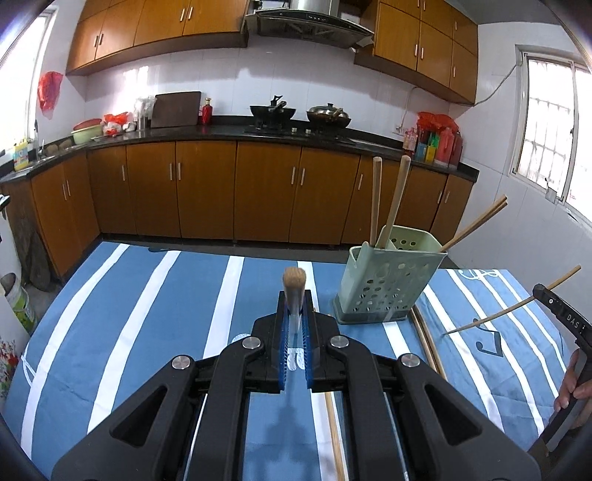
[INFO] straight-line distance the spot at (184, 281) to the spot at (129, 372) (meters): 0.188
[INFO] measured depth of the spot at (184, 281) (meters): 0.352
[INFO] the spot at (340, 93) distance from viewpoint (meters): 1.576
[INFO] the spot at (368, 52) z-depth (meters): 1.191
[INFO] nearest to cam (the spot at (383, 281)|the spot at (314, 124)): spot at (383, 281)
